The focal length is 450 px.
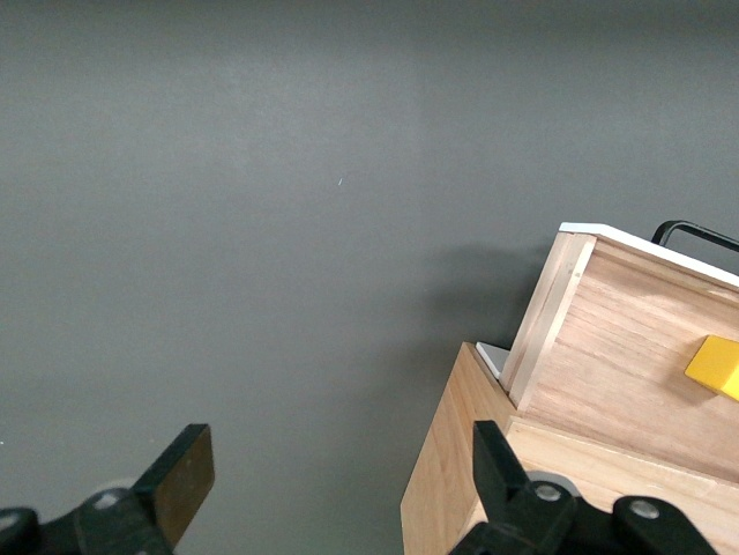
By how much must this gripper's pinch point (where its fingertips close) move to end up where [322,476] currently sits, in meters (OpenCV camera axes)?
(-0.060, 0.209, 0.459)

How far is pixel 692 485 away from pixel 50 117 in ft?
2.528

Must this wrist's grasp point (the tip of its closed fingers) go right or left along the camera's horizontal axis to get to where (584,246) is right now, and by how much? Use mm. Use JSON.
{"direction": "right", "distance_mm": 194}

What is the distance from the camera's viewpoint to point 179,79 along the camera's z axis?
51.7 centimetres

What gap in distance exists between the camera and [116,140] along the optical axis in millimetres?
531

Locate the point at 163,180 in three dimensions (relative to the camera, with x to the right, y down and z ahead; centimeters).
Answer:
(-25.5, -12.3, 54.1)

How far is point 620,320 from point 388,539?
450 millimetres

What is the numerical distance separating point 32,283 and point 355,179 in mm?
433

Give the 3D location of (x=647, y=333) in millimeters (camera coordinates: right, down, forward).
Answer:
(275, 51, 445)

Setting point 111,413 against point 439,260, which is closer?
point 439,260

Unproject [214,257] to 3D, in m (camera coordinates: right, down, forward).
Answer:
(-0.199, -0.032, 0.560)

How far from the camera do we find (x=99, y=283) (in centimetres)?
56.7

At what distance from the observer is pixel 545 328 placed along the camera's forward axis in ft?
1.322

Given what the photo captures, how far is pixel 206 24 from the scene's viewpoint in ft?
1.658

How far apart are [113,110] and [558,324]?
0.543 metres

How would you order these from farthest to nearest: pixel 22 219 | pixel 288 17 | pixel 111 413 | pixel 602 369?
pixel 111 413 > pixel 22 219 > pixel 288 17 > pixel 602 369

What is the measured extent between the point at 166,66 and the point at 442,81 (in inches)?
12.61

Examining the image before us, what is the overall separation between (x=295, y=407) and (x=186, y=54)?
0.453 meters

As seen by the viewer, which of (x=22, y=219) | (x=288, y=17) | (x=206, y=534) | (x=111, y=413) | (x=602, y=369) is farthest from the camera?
(x=206, y=534)

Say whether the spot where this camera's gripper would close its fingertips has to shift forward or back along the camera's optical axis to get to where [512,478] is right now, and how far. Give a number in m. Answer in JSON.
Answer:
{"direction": "back", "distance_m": 0.049}

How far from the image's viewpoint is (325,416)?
604 millimetres

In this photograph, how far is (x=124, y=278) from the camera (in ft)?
1.854

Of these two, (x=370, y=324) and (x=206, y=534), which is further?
(x=206, y=534)

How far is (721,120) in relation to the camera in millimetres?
523

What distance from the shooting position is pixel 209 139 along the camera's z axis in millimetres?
530

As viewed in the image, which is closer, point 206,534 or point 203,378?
point 203,378

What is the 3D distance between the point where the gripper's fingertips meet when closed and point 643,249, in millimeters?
325
